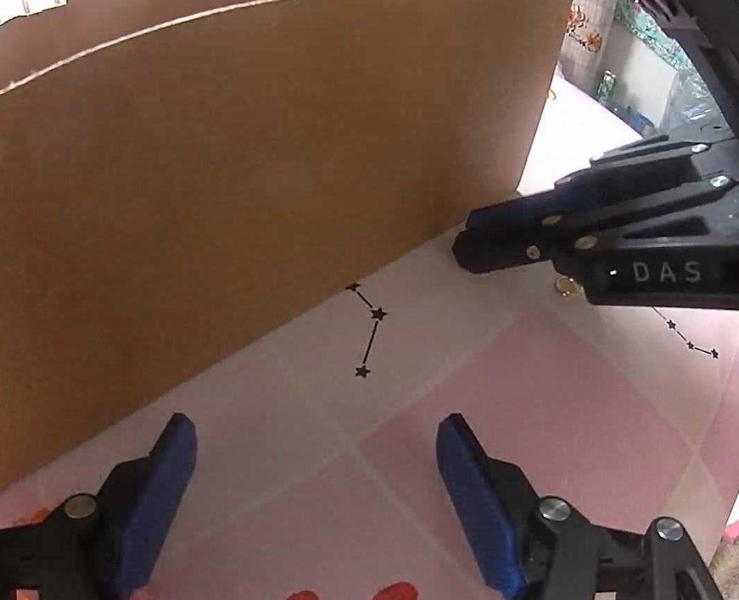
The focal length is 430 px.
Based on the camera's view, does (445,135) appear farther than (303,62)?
Yes

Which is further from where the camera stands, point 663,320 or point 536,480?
point 663,320

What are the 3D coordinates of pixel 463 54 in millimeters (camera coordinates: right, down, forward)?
(31, -75, 115)

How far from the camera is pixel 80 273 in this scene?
0.078 metres

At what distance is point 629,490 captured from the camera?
0.122 metres

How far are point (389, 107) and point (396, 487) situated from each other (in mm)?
110

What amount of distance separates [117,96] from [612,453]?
17.5cm

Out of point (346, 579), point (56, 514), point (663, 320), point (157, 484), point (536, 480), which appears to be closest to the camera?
point (56, 514)

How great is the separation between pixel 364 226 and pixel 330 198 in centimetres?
2.5

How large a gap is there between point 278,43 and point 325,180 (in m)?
0.045

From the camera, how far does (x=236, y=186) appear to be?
9.5cm

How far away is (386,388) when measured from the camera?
14.2 centimetres

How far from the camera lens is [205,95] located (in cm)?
7.3

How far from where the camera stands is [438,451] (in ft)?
0.392

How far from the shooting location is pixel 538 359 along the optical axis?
0.153 meters

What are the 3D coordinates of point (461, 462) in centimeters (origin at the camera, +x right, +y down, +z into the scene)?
(2.4, 4.0, 10.0)

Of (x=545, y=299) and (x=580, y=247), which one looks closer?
(x=580, y=247)

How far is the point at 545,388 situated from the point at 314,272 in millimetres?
93

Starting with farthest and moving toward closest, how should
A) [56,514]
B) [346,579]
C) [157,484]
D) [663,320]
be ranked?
[663,320] → [346,579] → [157,484] → [56,514]

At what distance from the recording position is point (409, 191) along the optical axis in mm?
148

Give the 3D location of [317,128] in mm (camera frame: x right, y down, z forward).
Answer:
(-12, -42, 100)

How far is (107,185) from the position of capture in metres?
0.070

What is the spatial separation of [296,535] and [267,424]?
0.037 metres
